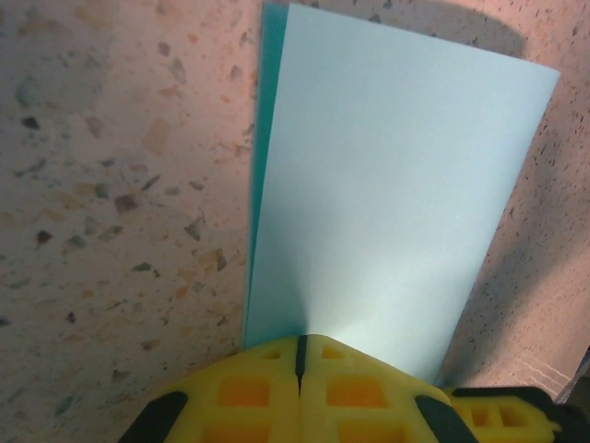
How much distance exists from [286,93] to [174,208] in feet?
0.09

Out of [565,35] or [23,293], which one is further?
[565,35]

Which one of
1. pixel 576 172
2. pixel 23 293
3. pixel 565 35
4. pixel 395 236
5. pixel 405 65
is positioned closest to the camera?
pixel 23 293

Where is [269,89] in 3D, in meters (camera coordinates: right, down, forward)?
(-0.004, -0.023, 0.063)

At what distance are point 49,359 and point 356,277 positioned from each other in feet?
0.23

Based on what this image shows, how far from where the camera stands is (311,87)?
6.8 cm

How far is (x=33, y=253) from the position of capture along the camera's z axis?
0.164 ft

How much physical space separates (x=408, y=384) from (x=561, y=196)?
171mm

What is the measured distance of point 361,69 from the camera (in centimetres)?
7.4

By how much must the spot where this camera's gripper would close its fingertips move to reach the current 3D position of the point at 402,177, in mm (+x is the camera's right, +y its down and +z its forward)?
(27, -46, 1)

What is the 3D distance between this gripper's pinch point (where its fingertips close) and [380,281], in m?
0.03

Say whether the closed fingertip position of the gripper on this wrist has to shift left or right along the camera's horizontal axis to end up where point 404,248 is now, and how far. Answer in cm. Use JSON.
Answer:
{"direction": "right", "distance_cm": 3.2}

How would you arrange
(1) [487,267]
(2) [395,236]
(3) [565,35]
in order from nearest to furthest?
1. (2) [395,236]
2. (3) [565,35]
3. (1) [487,267]

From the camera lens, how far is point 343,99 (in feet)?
0.24

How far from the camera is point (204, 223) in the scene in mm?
65

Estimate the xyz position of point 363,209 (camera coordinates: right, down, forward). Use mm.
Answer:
(17, -3, 90)

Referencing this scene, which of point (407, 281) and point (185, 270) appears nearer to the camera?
point (185, 270)

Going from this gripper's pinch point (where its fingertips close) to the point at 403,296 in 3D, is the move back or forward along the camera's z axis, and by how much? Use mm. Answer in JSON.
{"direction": "forward", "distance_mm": 25}

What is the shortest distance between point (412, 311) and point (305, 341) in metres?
0.06

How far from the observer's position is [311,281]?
0.09 meters

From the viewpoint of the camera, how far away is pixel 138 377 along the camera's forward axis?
6.8cm

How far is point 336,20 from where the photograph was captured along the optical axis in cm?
6.6

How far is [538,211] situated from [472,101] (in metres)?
0.10

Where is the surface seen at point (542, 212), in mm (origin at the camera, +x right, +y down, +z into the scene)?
(121, -4, 174)

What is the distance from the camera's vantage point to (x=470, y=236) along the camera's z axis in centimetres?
13.3

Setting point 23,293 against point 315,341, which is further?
point 315,341

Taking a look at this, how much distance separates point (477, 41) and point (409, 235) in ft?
0.18
